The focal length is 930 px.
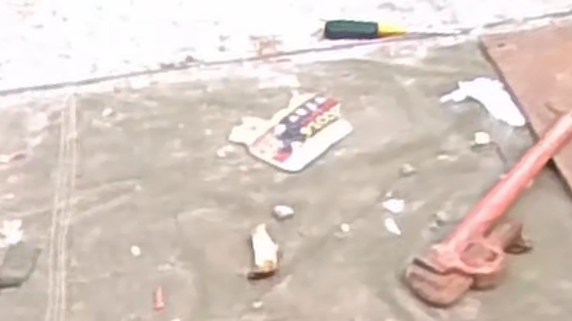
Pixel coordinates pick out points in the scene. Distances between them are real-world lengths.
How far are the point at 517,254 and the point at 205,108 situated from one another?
504mm

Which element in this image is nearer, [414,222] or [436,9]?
[414,222]

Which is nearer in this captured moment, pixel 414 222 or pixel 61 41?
pixel 414 222

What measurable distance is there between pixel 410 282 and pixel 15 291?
18.83 inches

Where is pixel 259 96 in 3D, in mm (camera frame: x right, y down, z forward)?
(-41, -96, 1406)

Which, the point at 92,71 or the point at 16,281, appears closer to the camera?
the point at 16,281

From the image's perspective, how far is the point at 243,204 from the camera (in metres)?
1.23

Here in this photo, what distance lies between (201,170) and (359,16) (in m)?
0.45

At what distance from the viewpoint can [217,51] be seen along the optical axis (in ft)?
5.02

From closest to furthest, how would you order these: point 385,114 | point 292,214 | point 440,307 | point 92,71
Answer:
point 440,307 < point 292,214 < point 385,114 < point 92,71

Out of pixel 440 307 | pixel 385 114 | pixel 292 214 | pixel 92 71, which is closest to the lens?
pixel 440 307

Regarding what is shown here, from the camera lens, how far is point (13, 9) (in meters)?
1.63

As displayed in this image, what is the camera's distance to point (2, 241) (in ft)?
3.88

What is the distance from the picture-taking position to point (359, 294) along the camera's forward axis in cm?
110.5

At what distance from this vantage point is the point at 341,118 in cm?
134.8

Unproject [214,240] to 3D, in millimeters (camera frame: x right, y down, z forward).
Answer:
(-91, 101, 1177)

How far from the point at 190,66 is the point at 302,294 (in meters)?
0.52

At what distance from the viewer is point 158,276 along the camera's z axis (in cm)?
114.0

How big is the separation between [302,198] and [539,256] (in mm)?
304

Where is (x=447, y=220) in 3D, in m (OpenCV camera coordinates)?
(0.202, 0.075, 1.188)

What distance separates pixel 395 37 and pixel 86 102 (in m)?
0.50

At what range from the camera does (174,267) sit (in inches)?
45.25

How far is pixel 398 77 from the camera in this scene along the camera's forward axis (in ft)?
4.63
